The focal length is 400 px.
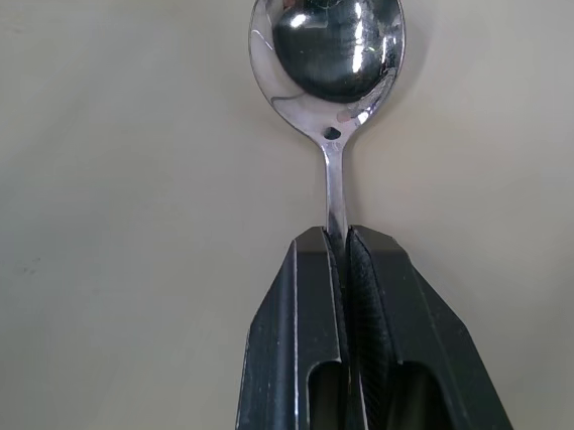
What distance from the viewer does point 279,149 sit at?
0.116m

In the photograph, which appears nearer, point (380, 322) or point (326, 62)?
point (380, 322)

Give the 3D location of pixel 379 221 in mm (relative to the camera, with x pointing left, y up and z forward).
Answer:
(-24, -2, 105)

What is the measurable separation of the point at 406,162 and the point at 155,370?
85 mm

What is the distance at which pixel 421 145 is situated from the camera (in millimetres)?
113

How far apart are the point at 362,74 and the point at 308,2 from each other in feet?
0.080

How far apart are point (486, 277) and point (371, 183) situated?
3.7 cm

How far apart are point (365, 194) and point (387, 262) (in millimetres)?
38

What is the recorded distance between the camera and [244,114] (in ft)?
0.395

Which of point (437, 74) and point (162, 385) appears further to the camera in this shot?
point (437, 74)

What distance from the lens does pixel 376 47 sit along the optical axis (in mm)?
108

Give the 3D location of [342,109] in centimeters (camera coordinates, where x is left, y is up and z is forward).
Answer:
(-1.5, 2.9, 10.8)

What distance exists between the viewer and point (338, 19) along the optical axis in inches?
4.23

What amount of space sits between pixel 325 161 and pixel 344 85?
21 millimetres

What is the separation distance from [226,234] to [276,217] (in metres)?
0.014

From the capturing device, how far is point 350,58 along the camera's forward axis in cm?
10.8

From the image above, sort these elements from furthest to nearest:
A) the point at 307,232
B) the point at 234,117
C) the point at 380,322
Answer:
the point at 234,117 → the point at 307,232 → the point at 380,322

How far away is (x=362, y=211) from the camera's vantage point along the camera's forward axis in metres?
0.107

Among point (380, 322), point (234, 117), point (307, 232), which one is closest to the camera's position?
point (380, 322)

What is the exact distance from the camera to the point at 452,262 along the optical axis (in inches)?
3.96

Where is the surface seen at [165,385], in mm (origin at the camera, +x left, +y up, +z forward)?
(29, -40, 93)

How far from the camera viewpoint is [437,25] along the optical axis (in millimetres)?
127

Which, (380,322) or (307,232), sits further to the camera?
(307,232)
